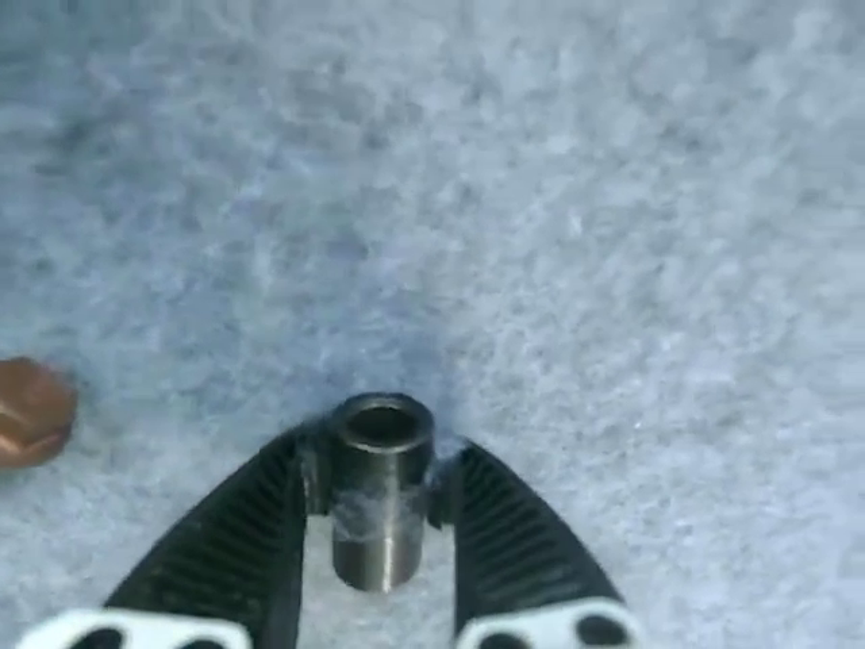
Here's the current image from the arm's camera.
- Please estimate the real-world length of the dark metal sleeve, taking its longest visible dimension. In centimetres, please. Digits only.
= 3.7
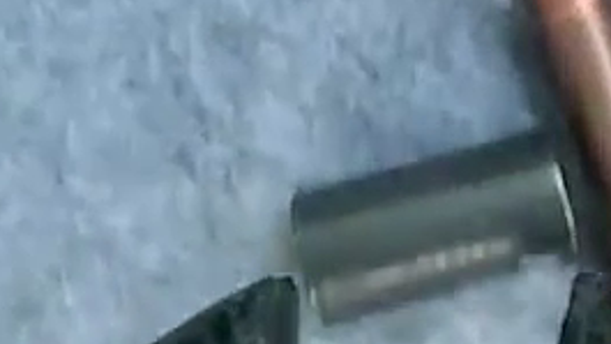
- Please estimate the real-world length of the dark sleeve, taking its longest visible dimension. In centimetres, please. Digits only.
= 3.9
